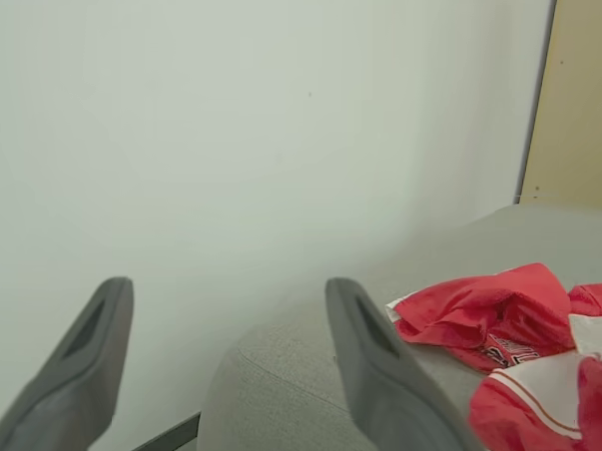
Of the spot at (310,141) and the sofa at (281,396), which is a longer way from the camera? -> The spot at (310,141) lies farther out.
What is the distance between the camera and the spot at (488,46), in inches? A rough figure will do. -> Somewhere near 60 inches.
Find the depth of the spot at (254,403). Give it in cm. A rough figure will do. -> The camera is 52 centimetres from the spot at (254,403).
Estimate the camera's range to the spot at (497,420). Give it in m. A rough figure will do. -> Around 0.37 metres.
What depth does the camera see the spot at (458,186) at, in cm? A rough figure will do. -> Roughly 162 centimetres.
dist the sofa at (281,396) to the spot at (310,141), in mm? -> Looks like 606 millimetres.
